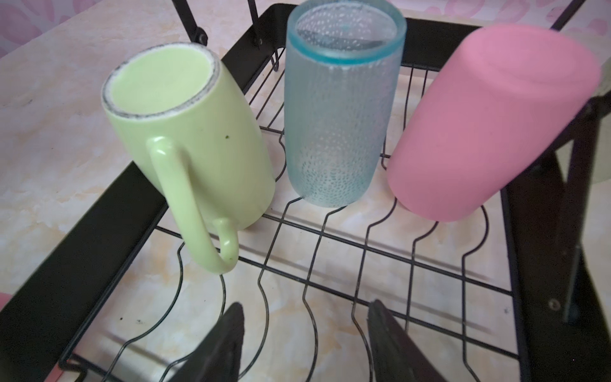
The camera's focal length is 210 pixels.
If I flick the dish rack at (83, 264) sideways toward whichever left-or-right border of the image is farthest, does it go right or left? Return JSON. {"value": "right"}
Which word, right or left, makes 'the pale-green mug at (192, 132) is not to the ___ of the gripper' true from the camera's view? Return JSON. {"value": "right"}
Which side of the pink tumbler at (489, 126) would you tap to send it away from the middle of the picture, left or right? Return JSON. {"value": "left"}
